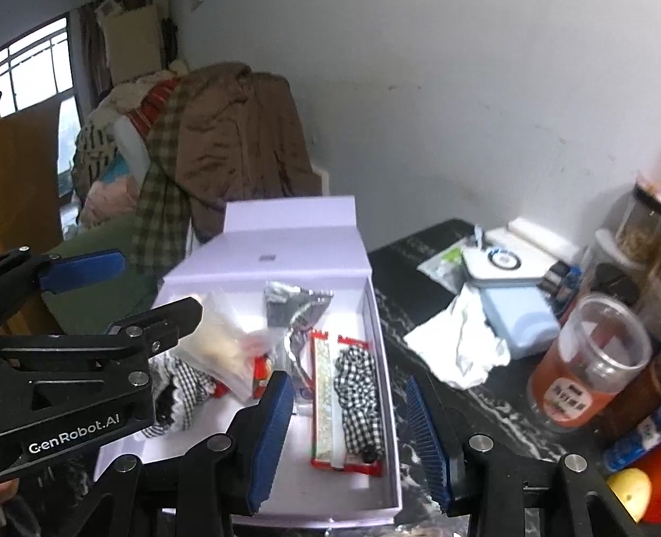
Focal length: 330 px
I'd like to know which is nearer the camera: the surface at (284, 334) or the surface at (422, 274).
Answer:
the surface at (284, 334)
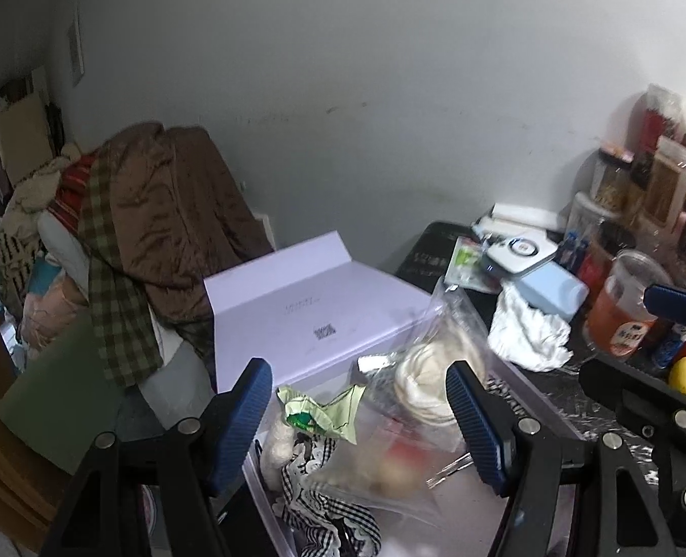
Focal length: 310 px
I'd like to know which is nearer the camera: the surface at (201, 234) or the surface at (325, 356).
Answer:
the surface at (325, 356)
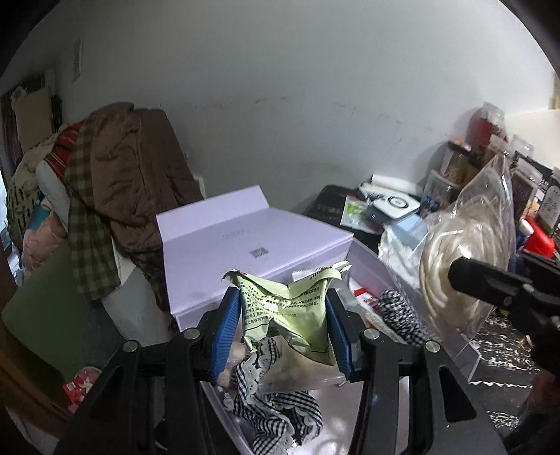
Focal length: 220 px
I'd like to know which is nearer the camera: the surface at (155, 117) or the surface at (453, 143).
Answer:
the surface at (453, 143)
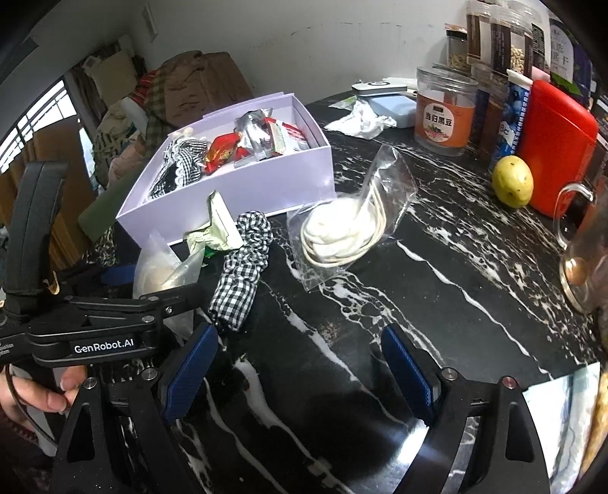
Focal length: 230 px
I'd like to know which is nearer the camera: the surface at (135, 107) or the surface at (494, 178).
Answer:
the surface at (494, 178)
